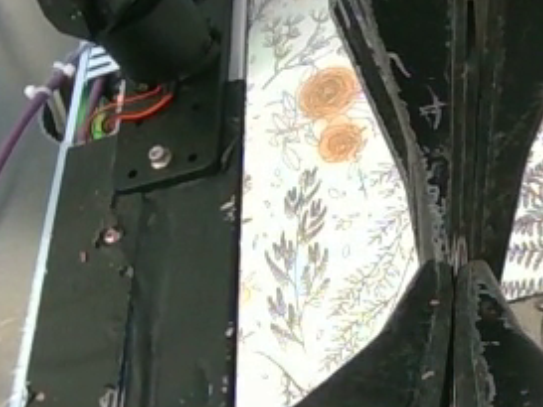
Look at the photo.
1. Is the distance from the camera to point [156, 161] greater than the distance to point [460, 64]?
yes
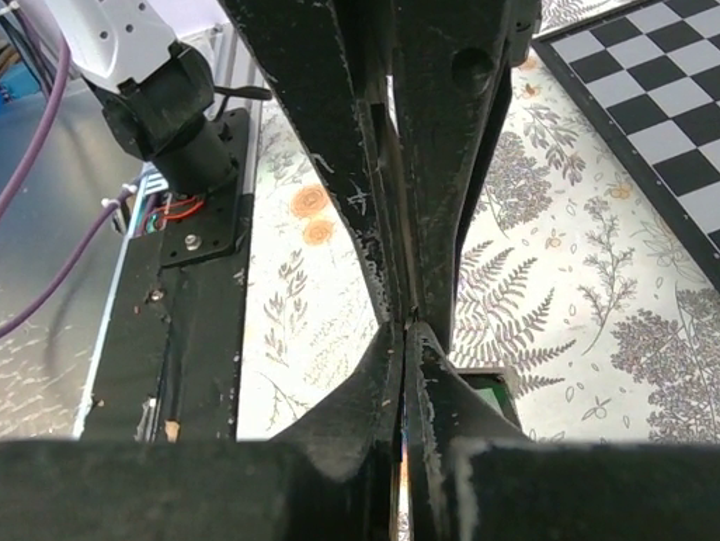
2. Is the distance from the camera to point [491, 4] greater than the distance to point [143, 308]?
no
